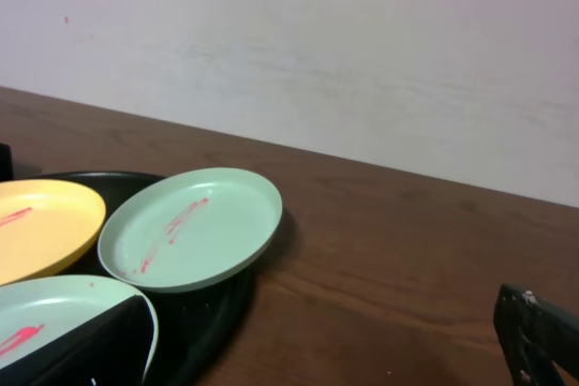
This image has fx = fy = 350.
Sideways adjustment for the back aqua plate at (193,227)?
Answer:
13.1 centimeters to the left.
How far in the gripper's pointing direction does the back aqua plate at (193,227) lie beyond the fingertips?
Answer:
25.2 centimeters.
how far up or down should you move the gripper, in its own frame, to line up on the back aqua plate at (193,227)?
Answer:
12.0 centimeters down.
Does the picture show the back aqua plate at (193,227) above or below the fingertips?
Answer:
Above.
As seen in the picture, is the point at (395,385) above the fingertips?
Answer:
No.
